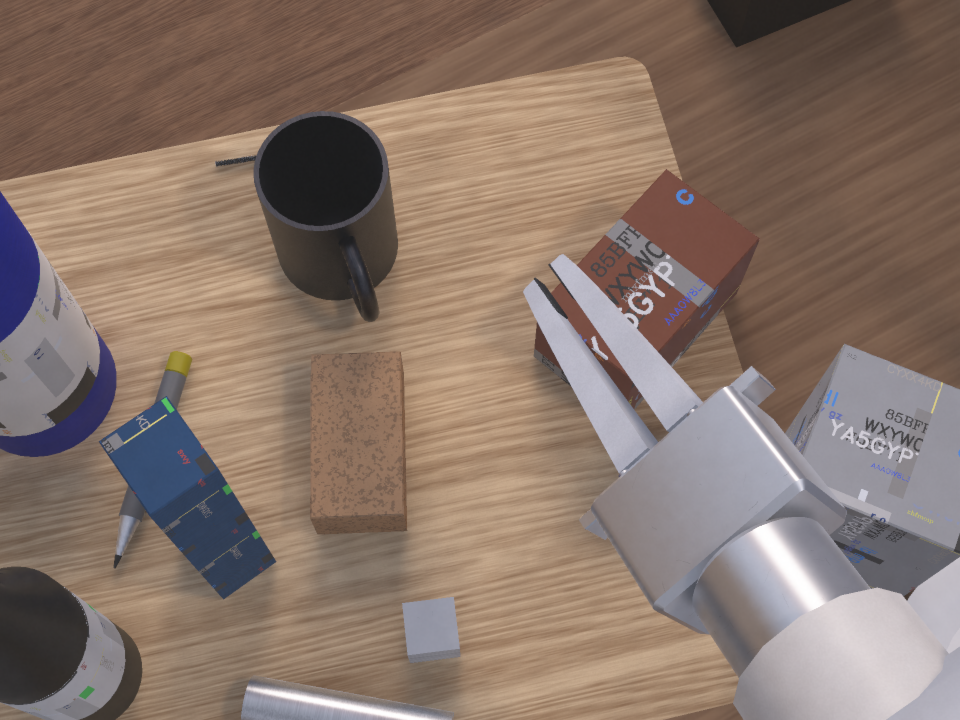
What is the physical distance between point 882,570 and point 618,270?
0.716ft

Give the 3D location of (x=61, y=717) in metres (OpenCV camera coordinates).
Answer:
(-0.211, 0.180, 0.710)

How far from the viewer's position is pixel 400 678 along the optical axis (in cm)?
77.3

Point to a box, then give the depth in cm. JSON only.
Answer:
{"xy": [358, 443], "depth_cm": 78.1}

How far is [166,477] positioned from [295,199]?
28.4 cm

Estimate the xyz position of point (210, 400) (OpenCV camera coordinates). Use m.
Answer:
(-0.159, 0.024, 0.830)

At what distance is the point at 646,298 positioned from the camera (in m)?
0.767

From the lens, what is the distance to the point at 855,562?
665mm

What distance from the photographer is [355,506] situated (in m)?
0.768

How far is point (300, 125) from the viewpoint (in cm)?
79.3

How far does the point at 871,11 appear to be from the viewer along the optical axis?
3.035 ft

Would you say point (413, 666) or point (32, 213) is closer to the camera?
point (413, 666)

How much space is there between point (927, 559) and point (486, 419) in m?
0.288

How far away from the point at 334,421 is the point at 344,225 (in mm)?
110

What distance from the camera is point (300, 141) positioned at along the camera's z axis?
808mm

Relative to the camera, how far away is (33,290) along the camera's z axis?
68.1 cm

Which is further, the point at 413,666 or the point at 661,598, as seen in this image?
the point at 413,666

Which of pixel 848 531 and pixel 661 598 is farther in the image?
pixel 848 531
